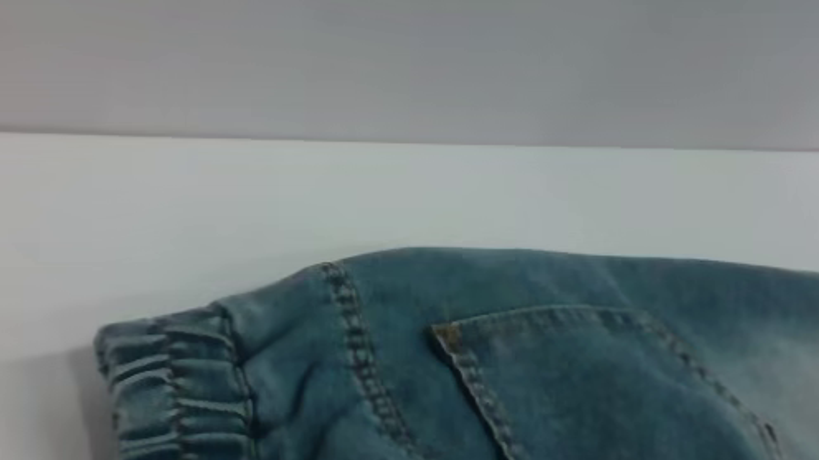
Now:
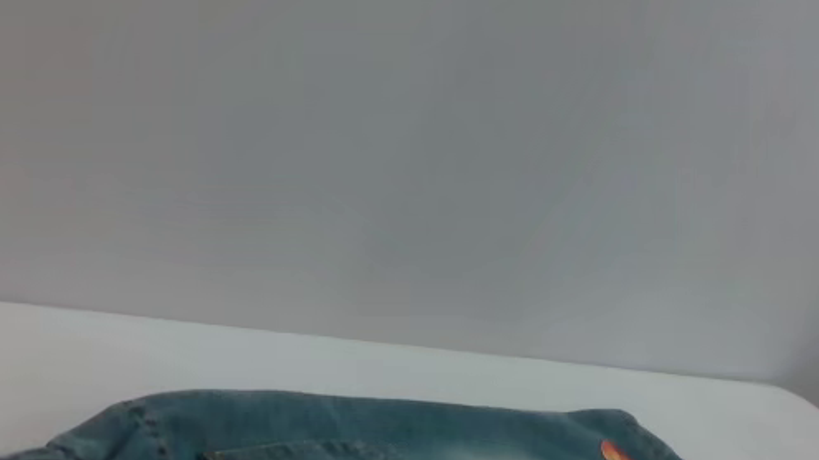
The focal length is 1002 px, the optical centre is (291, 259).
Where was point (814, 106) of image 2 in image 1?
out of view
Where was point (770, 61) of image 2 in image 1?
out of view
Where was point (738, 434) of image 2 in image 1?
out of view
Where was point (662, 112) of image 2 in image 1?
out of view
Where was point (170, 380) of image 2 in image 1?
[376, 221]
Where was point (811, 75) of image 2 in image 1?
out of view
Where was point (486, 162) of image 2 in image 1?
out of view
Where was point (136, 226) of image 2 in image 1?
[341, 20]
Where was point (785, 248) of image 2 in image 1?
out of view
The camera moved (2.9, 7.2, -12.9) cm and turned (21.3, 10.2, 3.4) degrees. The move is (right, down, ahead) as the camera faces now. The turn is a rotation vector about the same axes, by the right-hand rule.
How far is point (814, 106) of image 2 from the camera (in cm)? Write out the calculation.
Match in image 1: out of view, so can't triangulate
Depth by eye ≈ 70.1 cm
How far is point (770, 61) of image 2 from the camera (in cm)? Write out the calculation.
Match in image 1: out of view, so can't triangulate
Depth by eye ≈ 65.3 cm
